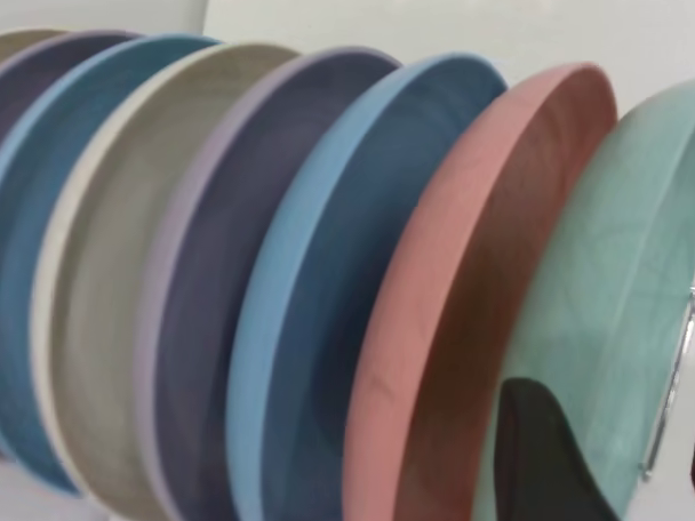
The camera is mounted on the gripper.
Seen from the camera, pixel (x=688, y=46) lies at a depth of 0.366 meters.
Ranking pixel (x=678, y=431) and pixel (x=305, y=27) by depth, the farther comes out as pixel (x=305, y=27).
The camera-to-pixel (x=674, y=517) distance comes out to 0.343 meters.
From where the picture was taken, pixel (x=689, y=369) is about 0.350 meters away.
